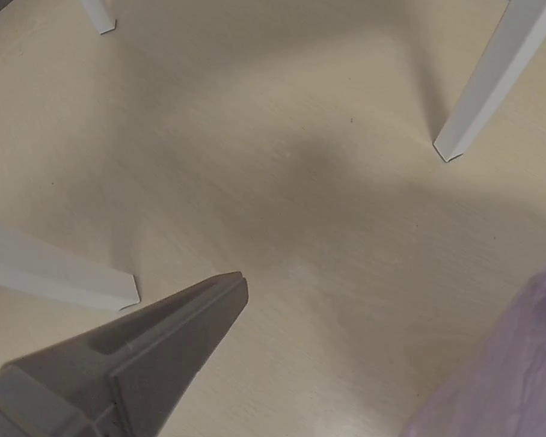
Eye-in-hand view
| closer to camera (the spot at (531, 151) vs the spot at (456, 66)) | spot at (531, 151) |
| the spot at (417, 18) distance from viewpoint (metres) | 0.340 |
| the spot at (430, 365) depth from viewpoint (metres) | 0.232 |
| the spot at (446, 220) depth value (metres) | 0.260 |
| the spot at (426, 331) camera depth (metres) | 0.239 |
| the spot at (419, 289) z distance from camera (metres) | 0.249 |
| line length the spot at (430, 365) to the spot at (426, 331) (metres) | 0.028 |
| the spot at (446, 220) / the spot at (531, 151) distance (metres) | 0.142 |
